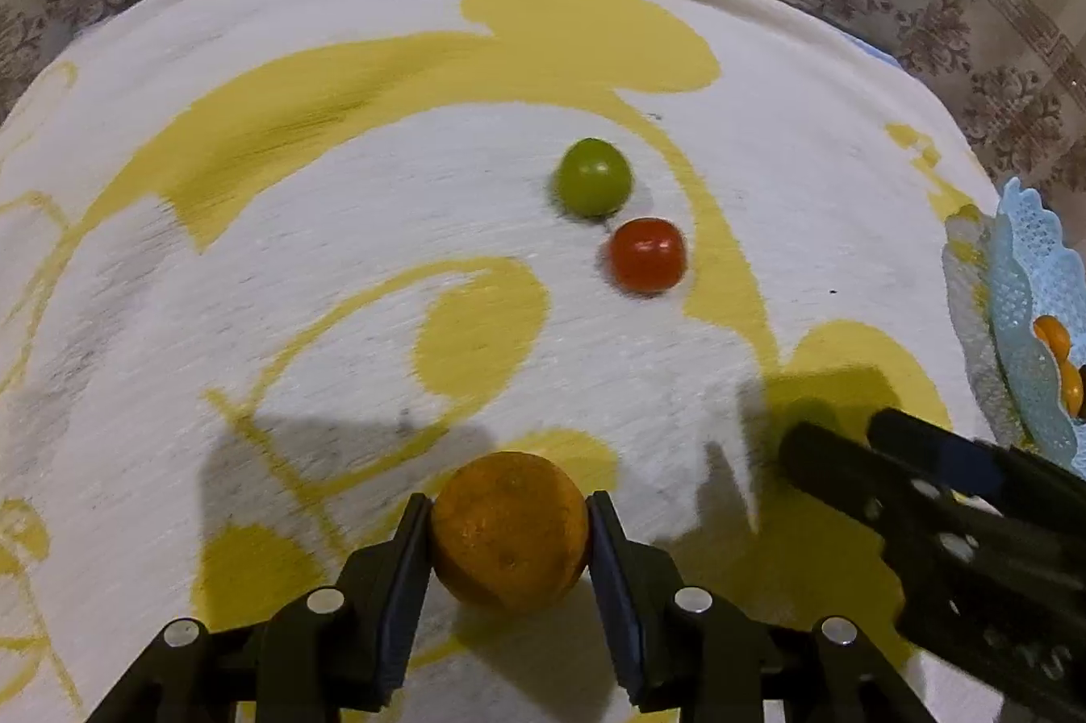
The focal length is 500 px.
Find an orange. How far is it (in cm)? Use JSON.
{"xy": [507, 518], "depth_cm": 10.3}
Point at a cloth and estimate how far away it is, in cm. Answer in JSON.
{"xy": [261, 268], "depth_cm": 15.9}
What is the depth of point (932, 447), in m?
0.127
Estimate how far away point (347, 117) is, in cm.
18.3
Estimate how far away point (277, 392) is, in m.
0.149
